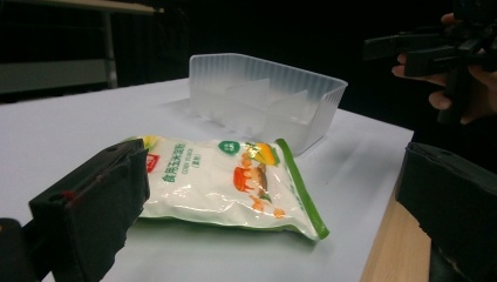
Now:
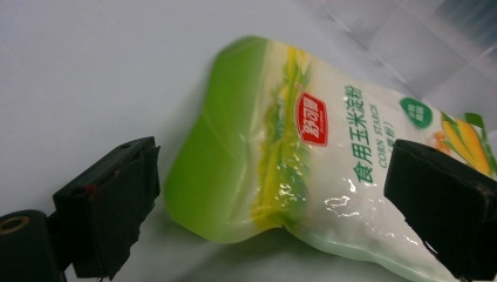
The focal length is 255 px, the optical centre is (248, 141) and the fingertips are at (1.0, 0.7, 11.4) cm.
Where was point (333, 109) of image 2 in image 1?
[163, 157]
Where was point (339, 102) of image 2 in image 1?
[168, 153]
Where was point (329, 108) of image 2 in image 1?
[161, 157]
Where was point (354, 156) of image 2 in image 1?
[165, 172]
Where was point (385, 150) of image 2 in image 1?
[188, 166]
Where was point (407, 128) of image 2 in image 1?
[215, 155]
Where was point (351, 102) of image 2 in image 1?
[176, 151]
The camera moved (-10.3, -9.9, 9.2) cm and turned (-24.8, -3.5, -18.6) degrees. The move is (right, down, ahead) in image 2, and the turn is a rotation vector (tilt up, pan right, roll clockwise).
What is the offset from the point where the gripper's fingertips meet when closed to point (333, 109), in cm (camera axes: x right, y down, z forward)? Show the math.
Same point in image 1: (163, 157)
Lens distortion: small
Without the rotation = (163, 157) rotated by (24.8, 3.5, 18.6) degrees = (191, 16)
Disparity in x = 191 - 333 = -142 px
Pixels from centre = 191 - 248 = -57 px
Depth = (focal length * move right - pixels from centre * move ahead) / disparity = (255 * (-10.3) - (-57) * 9.2) / (-142) = (-2626.5 - (-524.4)) / (-142) = -2102.1 / (-142) = 14.8 cm
Right of the camera = (x - centre x) * depth / focal length = (333 - 248) * 14.8 / 255 = 4.9 cm
Down from the camera = (y - centre y) * depth / focal length = (109 - 141) * 14.8 / 255 = -1.9 cm
Offset = (right, down, depth) - fingertips = (4.9, -1.9, 14.8) - (1.0, 0.7, 11.4) = (3.9, -2.6, 3.4) cm
Would the fingertips close on that exact spot? no
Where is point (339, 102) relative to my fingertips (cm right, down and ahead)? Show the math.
Same point in image 1: (168, 153)
Lens distortion: small
Without the rotation = (168, 153) rotated by (24.8, 3.5, 18.6) degrees = (197, 13)
Disparity in x = 197 - 339 = -142 px
Pixels from centre = 197 - 248 = -51 px
Depth = (focal length * move right - pixels from centre * move ahead) / disparity = (255 * (-10.3) - (-51) * 9.2) / (-142) = (-2626.5 - (-469.2)) / (-142) = -2157.3 / (-142) = 15.2 cm
Right of the camera = (x - centre x) * depth / focal length = (339 - 248) * 15.2 / 255 = 5.4 cm
Down from the camera = (y - centre y) * depth / focal length = (102 - 141) * 15.2 / 255 = -2.3 cm
Offset = (right, down, depth) - fingertips = (5.4, -2.3, 15.2) - (1.0, 0.7, 11.4) = (4.4, -3.0, 3.8) cm
Would the fingertips close on that exact spot? no
